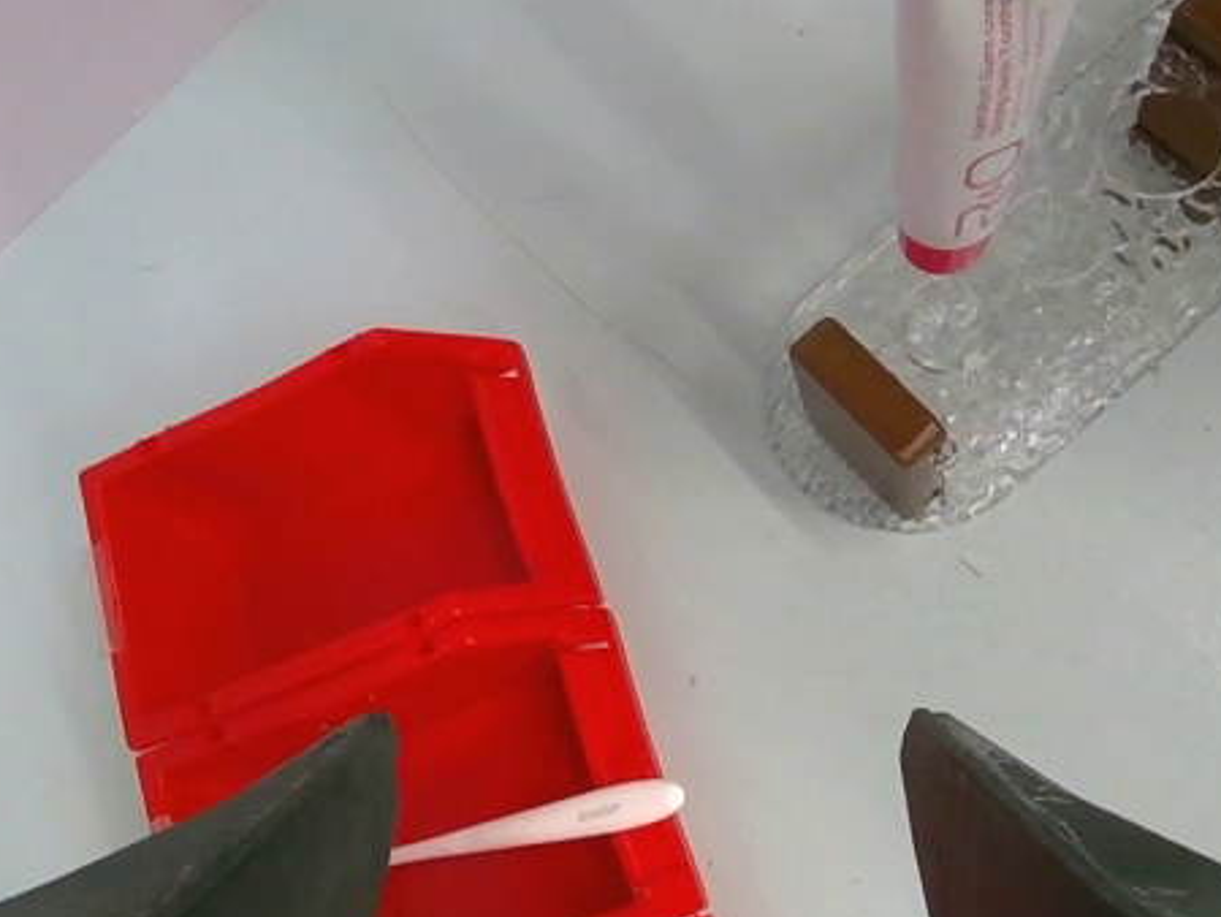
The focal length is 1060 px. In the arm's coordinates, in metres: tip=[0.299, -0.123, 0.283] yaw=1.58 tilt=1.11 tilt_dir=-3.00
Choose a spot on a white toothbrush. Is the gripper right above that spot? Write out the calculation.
White toothbrush: pixel (606, 812)
Where the gripper would land: (833, 783)
Offset right in the picture ≈ -0.074 m
Offset up in the picture ≈ -0.011 m
Picture right, in the arm's axes = (cos(yaw), sin(yaw)) = (cos(1.58), sin(1.58)) = (-0.009, 1.000)
Picture up, in the arm's axes = (-sin(yaw), cos(yaw)) = (-1.000, -0.009)
Move = offset right * picture right + offset up * picture up = -0.074 * (-0.009, 1.000) + (-0.011) * (-1.000, -0.009) = (0.012, -0.074) m
Target = tip + move = (0.299, -0.123) + (0.012, -0.074) = (0.311, -0.197) m
Length of the move = sqrt(0.012^2 + (-0.074)^2) = 0.075 m
Lined up (within 0.02 m)? 0.075 >= 0.02, so no
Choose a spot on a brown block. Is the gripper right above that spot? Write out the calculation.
Brown block: pixel (858, 405)
Where the gripper would land: (833, 783)
Offset right in the picture ≈ 0.021 m
Offset up in the picture ≈ 0.119 m
Picture right, in the arm's axes = (cos(yaw), sin(yaw)) = (cos(1.58), sin(1.58)) = (-0.009, 1.000)
Picture up, in the arm's axes = (-sin(yaw), cos(yaw)) = (-1.000, -0.009)
Move = offset right * picture right + offset up * picture up = 0.021 * (-0.009, 1.000) + 0.119 * (-1.000, -0.009) = (-0.119, 0.020) m
Target = tip + move = (0.299, -0.123) + (-0.119, 0.020) = (0.180, -0.103) m
Length of the move = sqrt((-0.119)^2 + 0.020^2) = 0.121 m
Lined up (within 0.02 m)? 0.121 >= 0.02, so no
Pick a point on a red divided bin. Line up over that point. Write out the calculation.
Red divided bin: pixel (345, 543)
Where the gripper would land: (833, 783)
Offset right in the picture ≈ -0.210 m
Offset up in the picture ≈ 0.108 m
Picture right, in the arm's axes = (cos(yaw), sin(yaw)) = (cos(1.58), sin(1.58)) = (-0.009, 1.000)
Picture up, in the arm's axes = (-sin(yaw), cos(yaw)) = (-1.000, -0.009)
Move = offset right * picture right + offset up * picture up = -0.210 * (-0.009, 1.000) + 0.108 * (-1.000, -0.009) = (-0.106, -0.211) m
Target = tip + move = (0.299, -0.123) + (-0.106, -0.211) = (0.193, -0.334) m
Length of the move = sqrt((-0.106)^2 + (-0.211)^2) = 0.236 m
Lined up to begin with (within 0.02 m)? 0.236 >= 0.02, so no
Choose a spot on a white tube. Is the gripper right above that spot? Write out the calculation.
White tube: pixel (980, 42)
Where the gripper would land: (833, 783)
Offset right in the picture ≈ 0.057 m
Offset up in the picture ≈ 0.141 m
Picture right, in the arm's axes = (cos(yaw), sin(yaw)) = (cos(1.58), sin(1.58)) = (-0.009, 1.000)
Picture up, in the arm's axes = (-sin(yaw), cos(yaw)) = (-1.000, -0.009)
Move = offset right * picture right + offset up * picture up = 0.057 * (-0.009, 1.000) + 0.141 * (-1.000, -0.009) = (-0.142, 0.056) m
Target = tip + move = (0.299, -0.123) + (-0.142, 0.056) = (0.157, -0.067) m
Length of the move = sqrt((-0.142)^2 + 0.056^2) = 0.153 m
Lined up (within 0.02 m)? 0.153 >= 0.02, so no
